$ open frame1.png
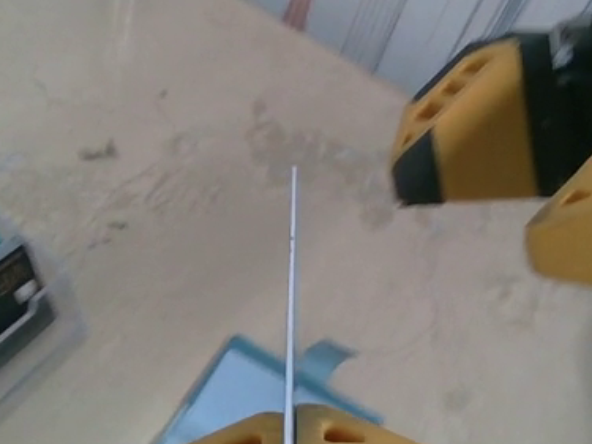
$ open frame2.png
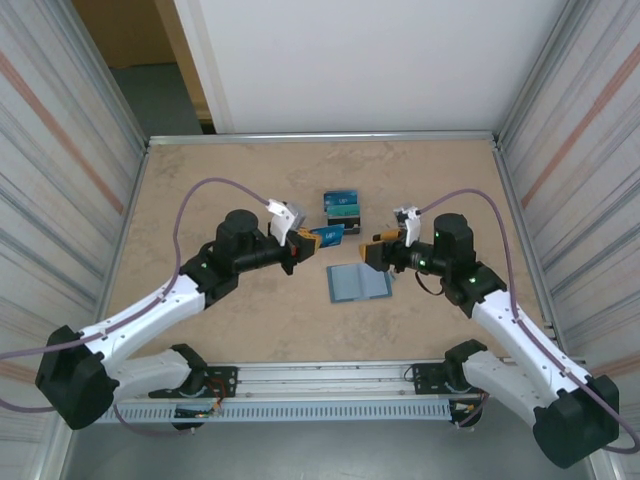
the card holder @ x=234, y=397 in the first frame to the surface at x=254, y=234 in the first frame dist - 13.6 cm
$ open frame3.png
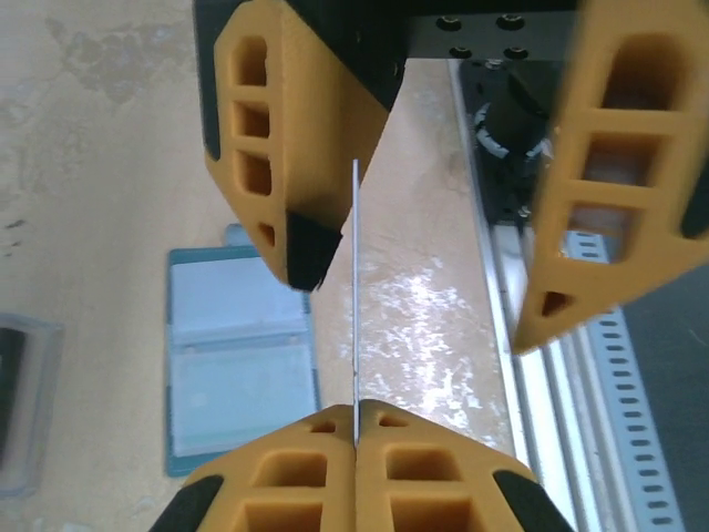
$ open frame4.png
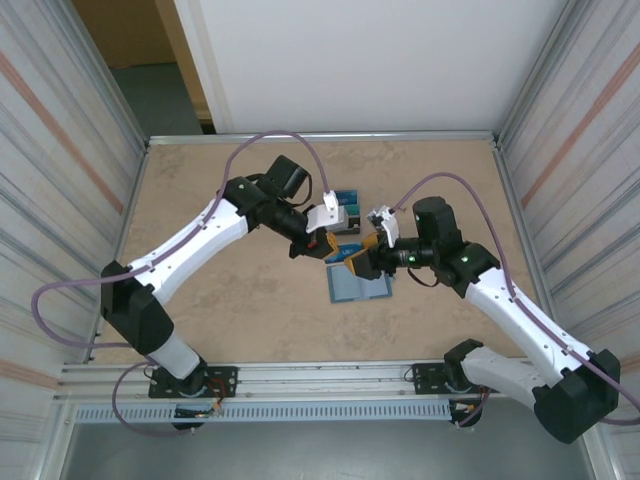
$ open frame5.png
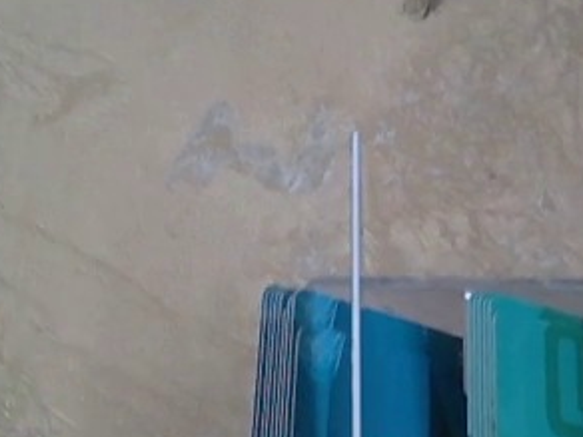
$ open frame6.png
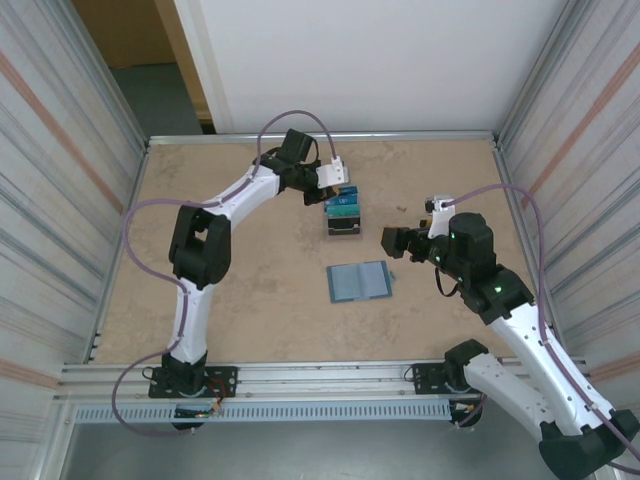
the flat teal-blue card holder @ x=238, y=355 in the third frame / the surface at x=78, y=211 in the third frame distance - 17.1 cm
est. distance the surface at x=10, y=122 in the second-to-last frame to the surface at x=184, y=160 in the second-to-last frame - 7.8 cm
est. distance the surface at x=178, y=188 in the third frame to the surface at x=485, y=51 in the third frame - 29.6 cm
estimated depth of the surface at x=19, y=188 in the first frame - 41.7 cm
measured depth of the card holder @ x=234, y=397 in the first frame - 35.5 cm
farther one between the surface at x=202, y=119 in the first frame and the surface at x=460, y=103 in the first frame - the surface at x=202, y=119 in the first frame
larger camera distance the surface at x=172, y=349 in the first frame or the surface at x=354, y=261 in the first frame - the surface at x=354, y=261 in the first frame
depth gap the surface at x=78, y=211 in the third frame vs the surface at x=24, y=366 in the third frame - 4.8 cm
